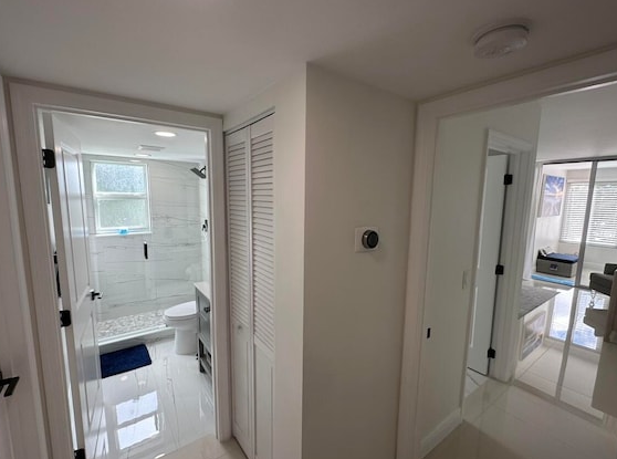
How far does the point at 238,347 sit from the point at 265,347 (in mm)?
436

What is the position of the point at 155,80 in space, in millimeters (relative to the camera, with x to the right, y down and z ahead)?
(-679, -659, 1267)

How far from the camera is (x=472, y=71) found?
1176 mm

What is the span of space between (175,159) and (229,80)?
2.71 meters

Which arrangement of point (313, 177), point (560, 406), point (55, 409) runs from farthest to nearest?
point (560, 406), point (55, 409), point (313, 177)

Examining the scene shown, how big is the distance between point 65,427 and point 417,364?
1890mm

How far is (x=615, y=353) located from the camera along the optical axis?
3228 mm

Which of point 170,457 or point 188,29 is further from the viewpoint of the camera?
point 170,457

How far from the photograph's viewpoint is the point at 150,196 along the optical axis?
364cm

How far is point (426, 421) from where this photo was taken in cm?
197

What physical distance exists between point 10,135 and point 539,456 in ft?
11.4

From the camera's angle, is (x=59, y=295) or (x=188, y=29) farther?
(x=59, y=295)

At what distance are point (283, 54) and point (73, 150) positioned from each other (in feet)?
5.53

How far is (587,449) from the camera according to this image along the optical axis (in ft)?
6.55

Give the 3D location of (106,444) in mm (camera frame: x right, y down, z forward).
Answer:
(-1459, 1548, 2023)

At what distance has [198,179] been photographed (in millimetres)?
3932

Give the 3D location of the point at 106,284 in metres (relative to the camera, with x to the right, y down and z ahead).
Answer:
(-2.43, 0.67, 3.40)

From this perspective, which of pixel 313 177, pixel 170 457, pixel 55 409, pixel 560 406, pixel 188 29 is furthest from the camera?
pixel 560 406

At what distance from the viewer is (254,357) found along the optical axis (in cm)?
170

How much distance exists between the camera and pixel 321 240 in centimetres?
122

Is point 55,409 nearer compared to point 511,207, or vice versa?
point 55,409

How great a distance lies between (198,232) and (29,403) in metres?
2.90

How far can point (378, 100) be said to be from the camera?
1361mm
